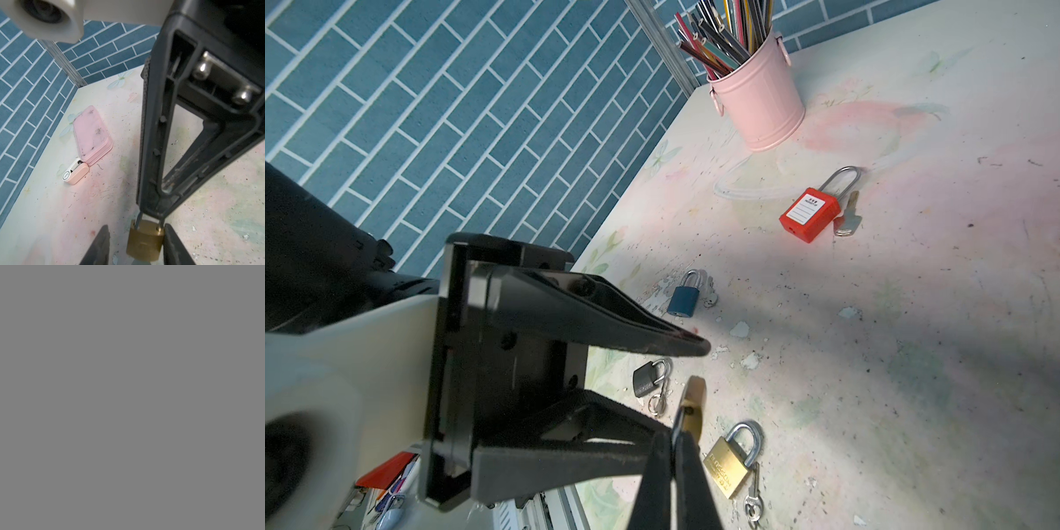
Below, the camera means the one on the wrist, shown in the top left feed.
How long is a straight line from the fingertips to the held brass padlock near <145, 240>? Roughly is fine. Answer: approximately 1 cm
